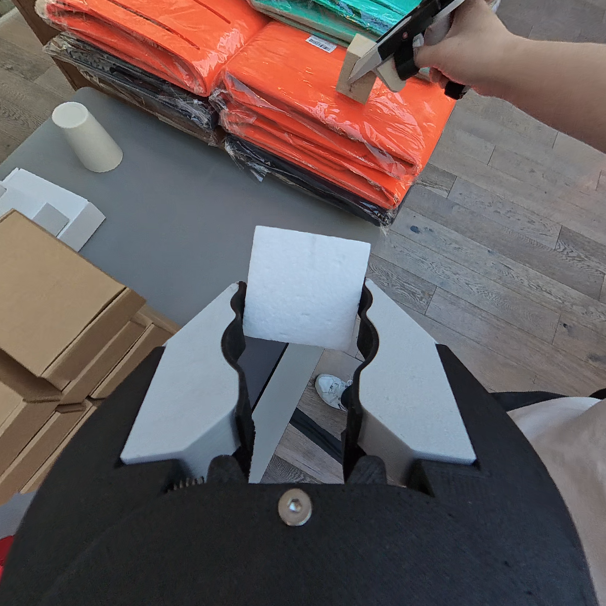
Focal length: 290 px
Give me the direct distance from the point at (83, 336) to the point at (104, 320). (Unit: cm) -> About 2.2 cm
How far off is the point at (104, 320) from whoever took this picture in cm? -> About 27.5 cm
depth of the point at (499, 56)
(Unit: cm) -> About 30.1 cm
Quick one: depth of the point at (577, 379) in cm? -> About 127.1 cm
How far away does the point at (411, 428) sit from the point where this was shot in cm? -> About 6.6 cm
the point at (83, 336) vs the point at (490, 198), which is further away -> The point at (490, 198)
Estimate the distance between the camera and the point at (460, 223). (Unit: cm) -> About 148.2 cm
Kindly provide the distance between the point at (577, 379) and the point at (460, 223). (Unit: cm) -> About 88.3 cm
